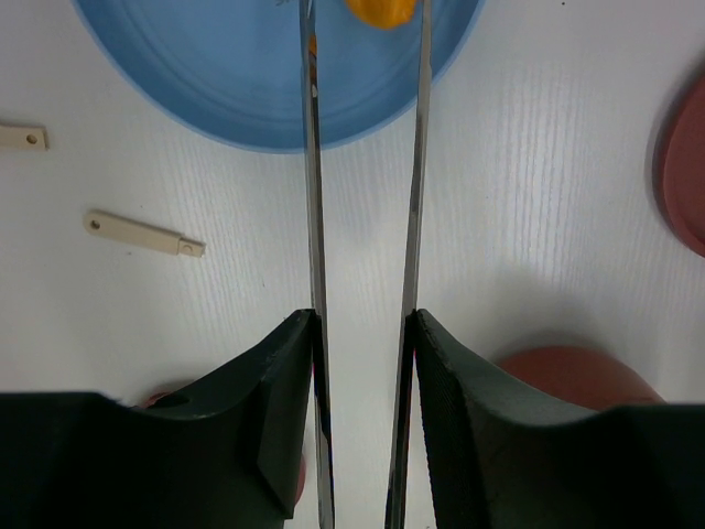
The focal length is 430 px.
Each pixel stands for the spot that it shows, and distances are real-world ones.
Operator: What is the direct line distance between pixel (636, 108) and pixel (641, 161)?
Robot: About 3.1cm, straight-line.
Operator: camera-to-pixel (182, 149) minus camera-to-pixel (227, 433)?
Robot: 18.8cm behind.
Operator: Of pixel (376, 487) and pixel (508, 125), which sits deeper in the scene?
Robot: Pixel (376, 487), I'd say.
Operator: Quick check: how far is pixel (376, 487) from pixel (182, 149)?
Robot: It's about 29.3cm.
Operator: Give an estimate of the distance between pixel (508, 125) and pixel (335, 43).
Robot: 10.5cm or so.
